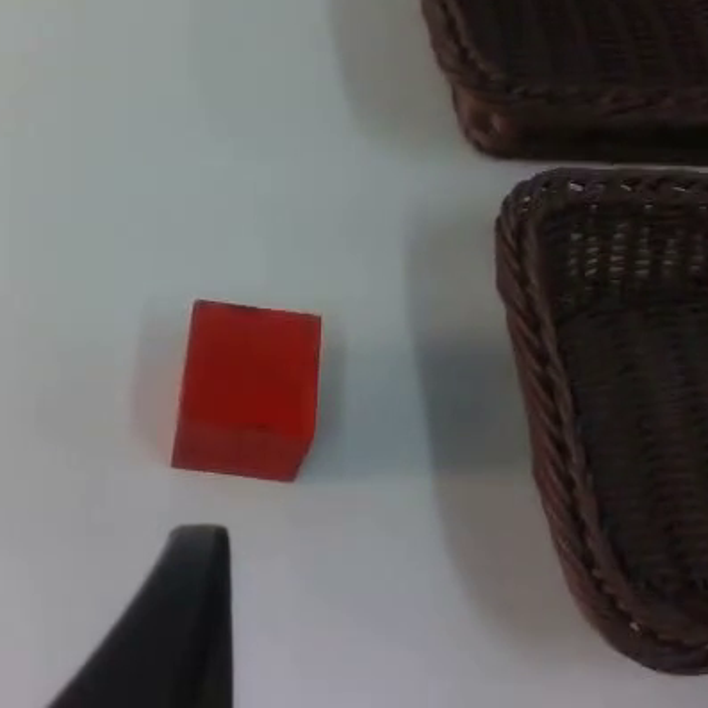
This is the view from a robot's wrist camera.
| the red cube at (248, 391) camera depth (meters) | 0.390 |
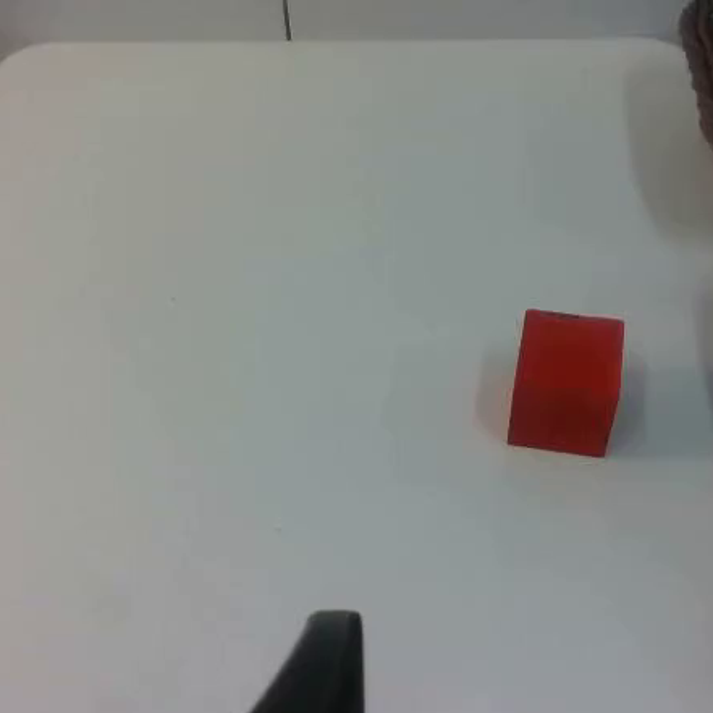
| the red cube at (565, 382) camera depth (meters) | 0.459 |
